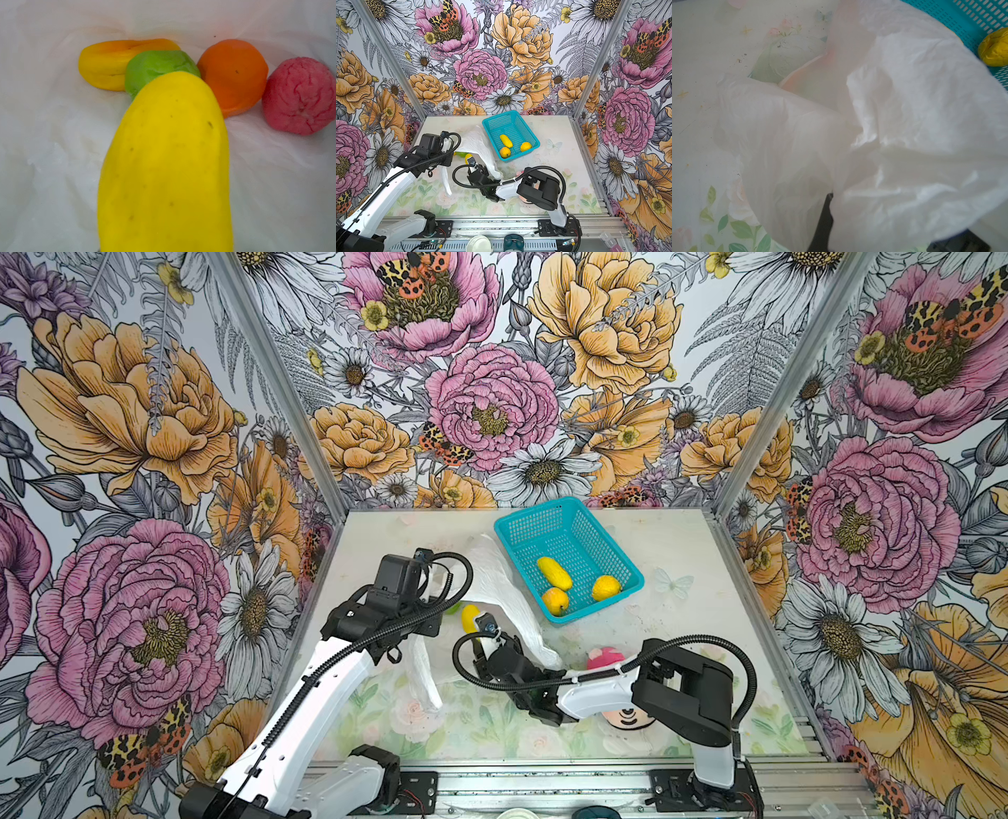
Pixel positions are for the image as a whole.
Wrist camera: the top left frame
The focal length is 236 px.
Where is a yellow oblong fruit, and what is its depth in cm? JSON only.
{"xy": [165, 189], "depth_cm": 7.1}
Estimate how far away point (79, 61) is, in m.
0.273
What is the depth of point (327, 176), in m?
0.210
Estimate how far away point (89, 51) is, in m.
0.271
